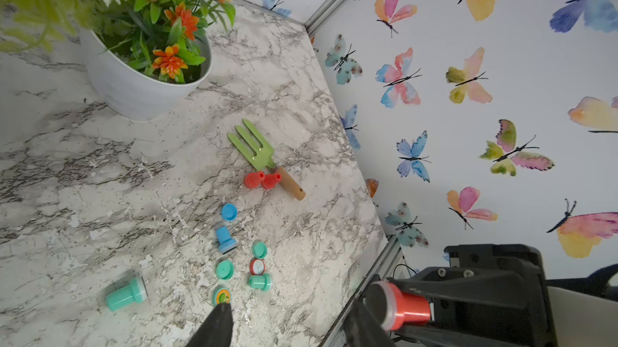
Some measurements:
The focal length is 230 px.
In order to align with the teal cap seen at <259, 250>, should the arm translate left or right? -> Left
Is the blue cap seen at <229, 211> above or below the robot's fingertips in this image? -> Above
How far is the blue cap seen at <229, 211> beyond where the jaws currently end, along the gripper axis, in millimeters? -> Roughly 256 millimeters
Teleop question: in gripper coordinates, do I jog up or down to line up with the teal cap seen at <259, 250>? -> Down
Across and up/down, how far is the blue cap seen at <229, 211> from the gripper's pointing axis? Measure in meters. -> Left: 0.097 meters; down: 0.127 meters
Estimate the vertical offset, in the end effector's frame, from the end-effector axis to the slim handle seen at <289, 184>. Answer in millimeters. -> Down: 130 millimeters
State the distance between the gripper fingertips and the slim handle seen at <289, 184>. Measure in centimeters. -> Roughly 37.7 centimeters
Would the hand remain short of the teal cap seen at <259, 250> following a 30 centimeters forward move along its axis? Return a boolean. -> False
